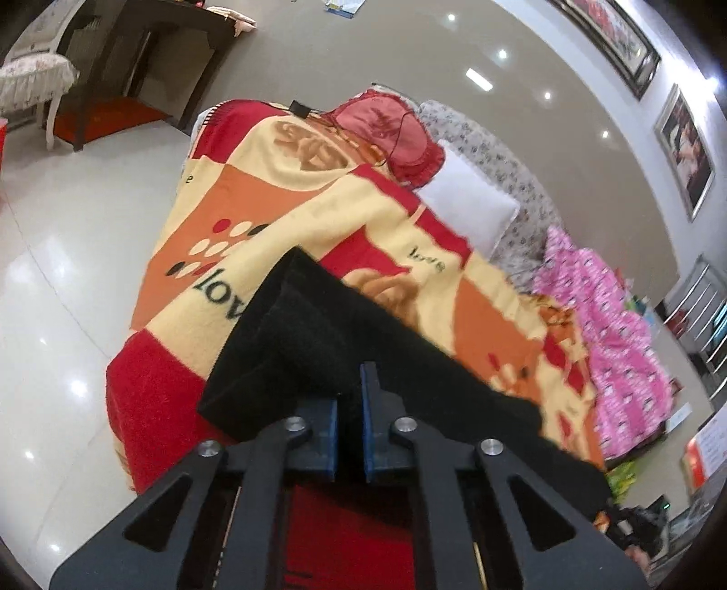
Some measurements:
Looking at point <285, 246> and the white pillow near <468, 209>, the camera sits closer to point <285, 246>.
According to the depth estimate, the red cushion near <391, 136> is 82.7 cm from the camera.
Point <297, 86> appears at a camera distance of 115.1 cm.
